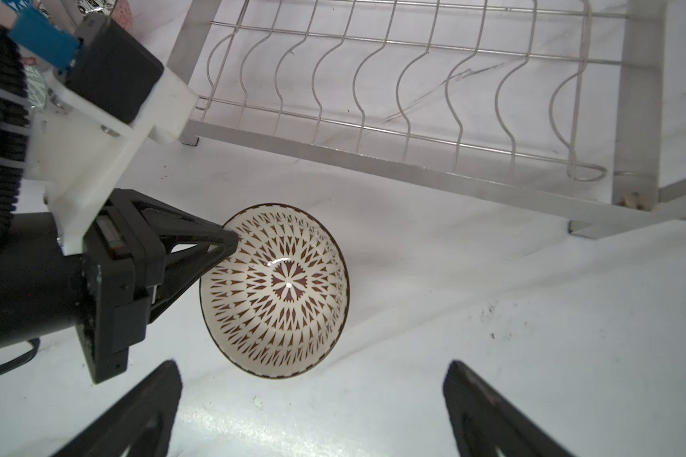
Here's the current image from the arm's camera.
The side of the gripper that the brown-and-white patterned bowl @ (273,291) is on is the left.
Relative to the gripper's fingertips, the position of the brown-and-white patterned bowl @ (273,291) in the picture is higher.
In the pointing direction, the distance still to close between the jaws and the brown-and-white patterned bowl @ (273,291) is 11.1 cm.
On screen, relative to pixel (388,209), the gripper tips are lower.
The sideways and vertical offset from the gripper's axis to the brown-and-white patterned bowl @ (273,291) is 2.7 cm to the left and 6.0 cm down.
